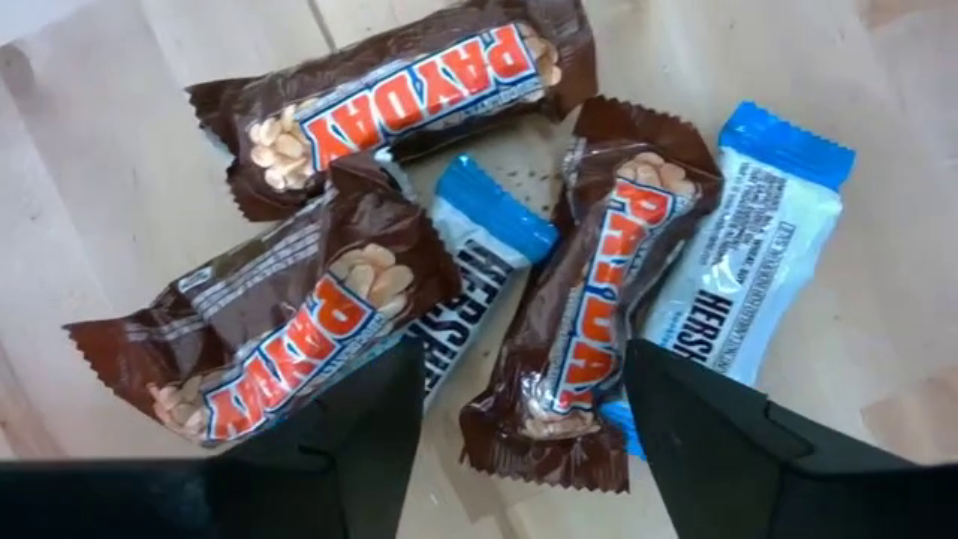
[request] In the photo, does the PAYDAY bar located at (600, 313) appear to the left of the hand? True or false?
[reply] False
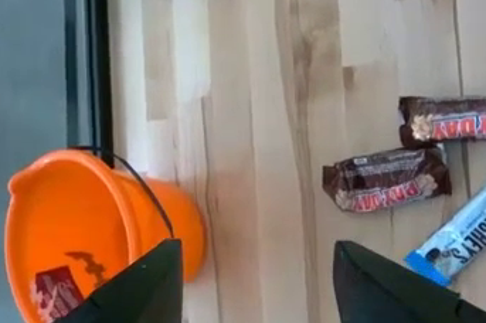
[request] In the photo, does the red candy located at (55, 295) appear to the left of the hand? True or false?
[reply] True
